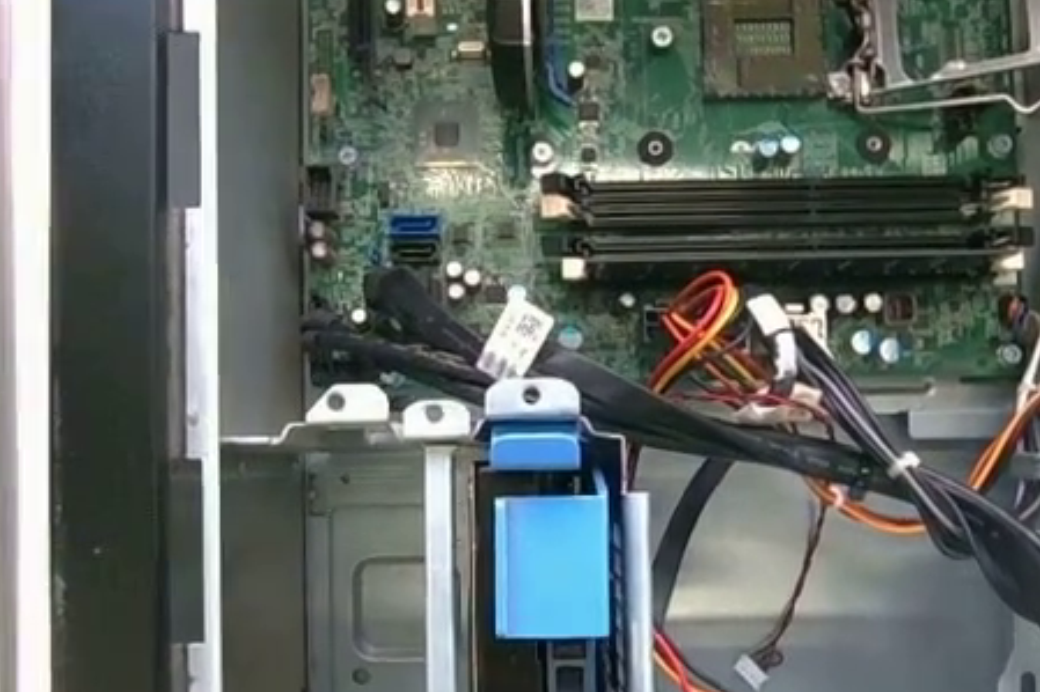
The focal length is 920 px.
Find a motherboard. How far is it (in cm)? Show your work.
Location: (584, 105)
Edges: (309, 122), (1015, 122)
Size in the image = 1015 - 309 = 706 px
True size ~ 24.2 cm
Distance from the camera = focal length * true size / size in the image = 920 * 24.2 / 706 = 31.5 cm
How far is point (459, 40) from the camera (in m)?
0.317
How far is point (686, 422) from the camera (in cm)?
24.4
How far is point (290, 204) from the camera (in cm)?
29.5
